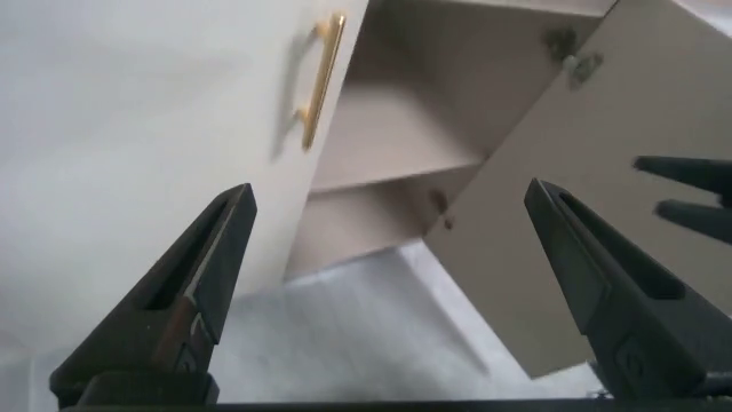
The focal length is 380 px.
What is the true 3D distance from point column 321, row 282 to point column 361, row 389? Roughly is fine.
0.25 m

What is the true 3D distance from point column 467, row 239 to point column 557, row 102? Roughly is fine.
0.33 m

What is the true 3D distance from point column 662, row 161 to point column 588, row 38? Roughly is fine.
0.27 m

Camera distance of point column 321, row 282? Roughly is fine.
0.87 m

